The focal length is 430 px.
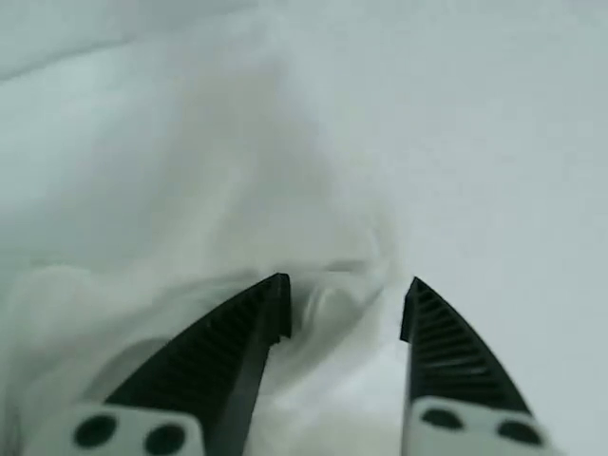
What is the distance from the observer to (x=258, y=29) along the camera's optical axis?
0.513 feet

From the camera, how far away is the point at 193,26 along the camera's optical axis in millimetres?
154

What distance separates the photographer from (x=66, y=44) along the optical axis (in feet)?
0.483

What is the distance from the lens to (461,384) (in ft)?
0.287

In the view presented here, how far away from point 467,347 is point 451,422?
0.086ft

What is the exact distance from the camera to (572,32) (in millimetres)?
169

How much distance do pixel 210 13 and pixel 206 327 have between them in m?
0.113

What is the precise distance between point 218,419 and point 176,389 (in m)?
0.012

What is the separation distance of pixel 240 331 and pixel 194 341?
0.011 metres

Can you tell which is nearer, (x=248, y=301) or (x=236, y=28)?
(x=248, y=301)

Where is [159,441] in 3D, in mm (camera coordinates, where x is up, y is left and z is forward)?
(-36, 26, 73)

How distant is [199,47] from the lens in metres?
0.155

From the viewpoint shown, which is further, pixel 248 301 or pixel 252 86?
pixel 252 86

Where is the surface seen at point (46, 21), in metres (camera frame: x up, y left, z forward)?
(0.071, 0.092, 0.147)

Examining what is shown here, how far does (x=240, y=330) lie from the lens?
0.349 ft

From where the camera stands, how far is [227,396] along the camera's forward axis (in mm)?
87
